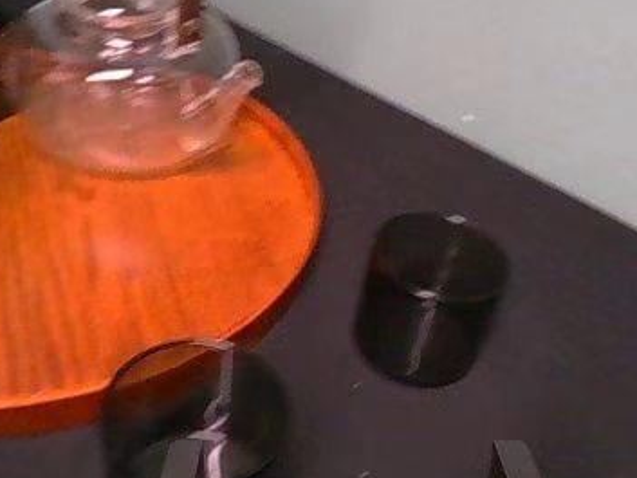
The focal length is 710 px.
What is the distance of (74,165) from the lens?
431mm

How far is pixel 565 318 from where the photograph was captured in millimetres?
387

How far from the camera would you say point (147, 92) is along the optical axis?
407 millimetres

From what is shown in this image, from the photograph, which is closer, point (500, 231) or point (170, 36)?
point (170, 36)

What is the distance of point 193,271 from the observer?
379 millimetres

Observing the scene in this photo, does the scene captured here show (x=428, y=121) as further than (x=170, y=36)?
Yes

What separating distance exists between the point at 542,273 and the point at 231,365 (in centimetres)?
21.9

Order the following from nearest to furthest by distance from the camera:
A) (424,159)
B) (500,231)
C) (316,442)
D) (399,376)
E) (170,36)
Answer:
(316,442) → (399,376) → (170,36) → (500,231) → (424,159)

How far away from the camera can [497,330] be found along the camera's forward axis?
1.226 feet

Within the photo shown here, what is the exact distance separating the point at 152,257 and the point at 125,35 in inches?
5.05

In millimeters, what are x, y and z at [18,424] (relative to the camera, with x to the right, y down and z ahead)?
(-120, 75, 284)

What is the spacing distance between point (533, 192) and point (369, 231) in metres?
0.13

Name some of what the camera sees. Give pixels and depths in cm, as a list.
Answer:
- round wooden tray (29, 291): 35.2 cm

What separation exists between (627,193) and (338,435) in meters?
0.29

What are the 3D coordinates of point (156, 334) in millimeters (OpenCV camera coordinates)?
(-78, 46, 340)

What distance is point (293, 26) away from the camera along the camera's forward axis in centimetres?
63.1

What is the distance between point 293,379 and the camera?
331 mm

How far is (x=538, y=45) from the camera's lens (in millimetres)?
482
